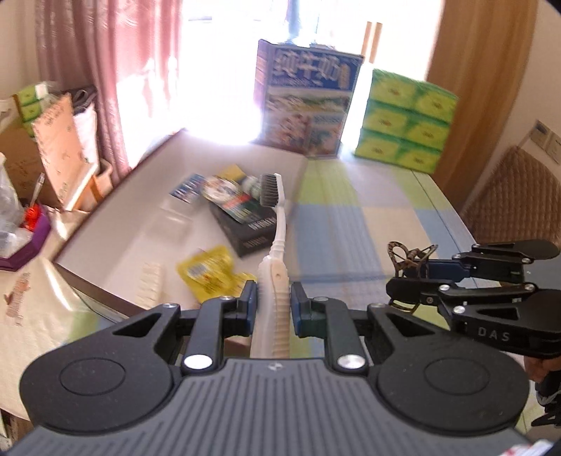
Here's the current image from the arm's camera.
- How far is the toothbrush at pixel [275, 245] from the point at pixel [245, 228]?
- 22.5 centimetres
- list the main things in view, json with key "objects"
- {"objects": ["toothbrush", "open white box", "yellow packet", "blue box", "green boxes", "tablecloth", "pink curtain", "woven chair back", "black robot grippers"]}
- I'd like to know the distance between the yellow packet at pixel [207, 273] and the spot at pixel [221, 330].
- 26.7 centimetres
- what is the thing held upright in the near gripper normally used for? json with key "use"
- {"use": "brushing teeth"}
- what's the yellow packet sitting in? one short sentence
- The yellow packet is in the open white box.
